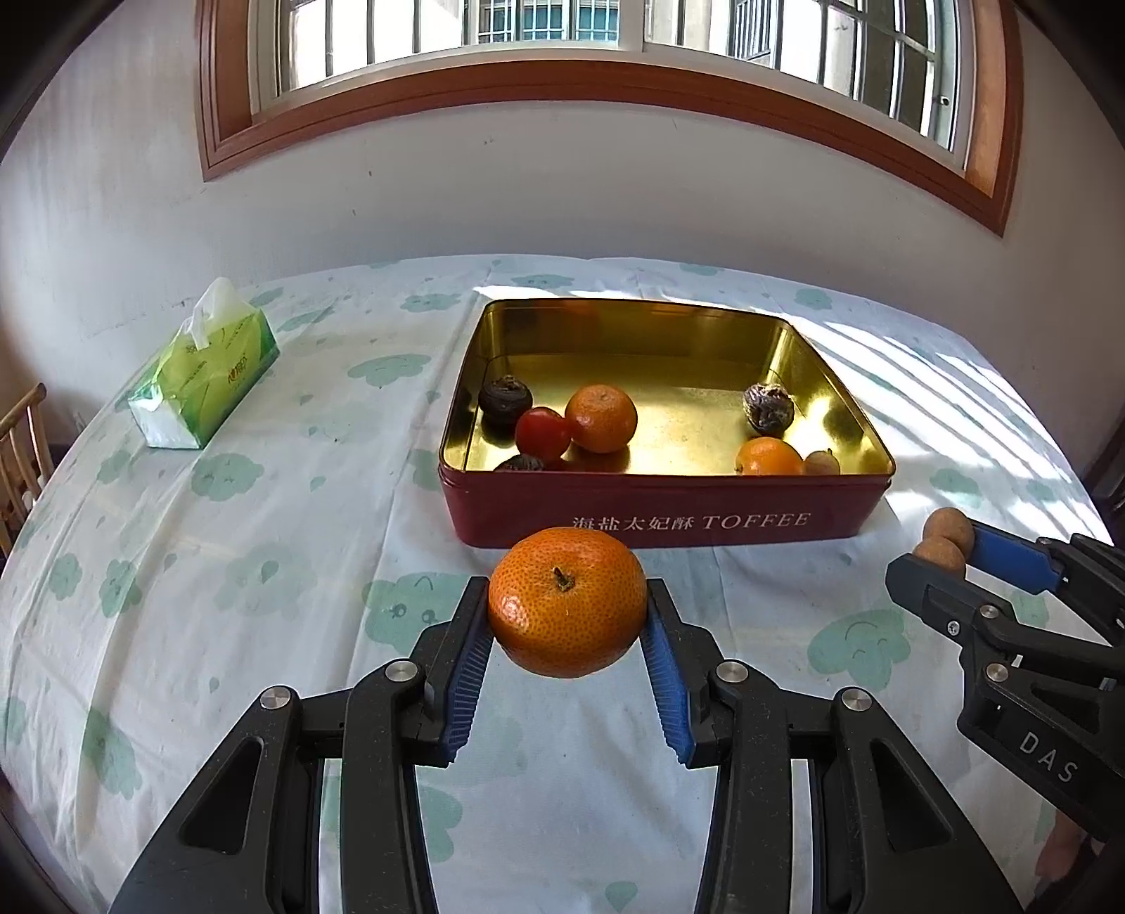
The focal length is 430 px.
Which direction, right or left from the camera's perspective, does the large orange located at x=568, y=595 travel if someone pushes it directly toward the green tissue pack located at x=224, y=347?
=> Left.
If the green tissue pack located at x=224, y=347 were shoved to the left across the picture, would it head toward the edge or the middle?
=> The edge.
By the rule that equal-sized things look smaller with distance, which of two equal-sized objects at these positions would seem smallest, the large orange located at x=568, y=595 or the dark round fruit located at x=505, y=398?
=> The dark round fruit.
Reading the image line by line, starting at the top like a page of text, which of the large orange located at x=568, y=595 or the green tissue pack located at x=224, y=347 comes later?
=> The large orange.
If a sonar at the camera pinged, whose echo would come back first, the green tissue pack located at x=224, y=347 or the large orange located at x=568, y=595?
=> The large orange.
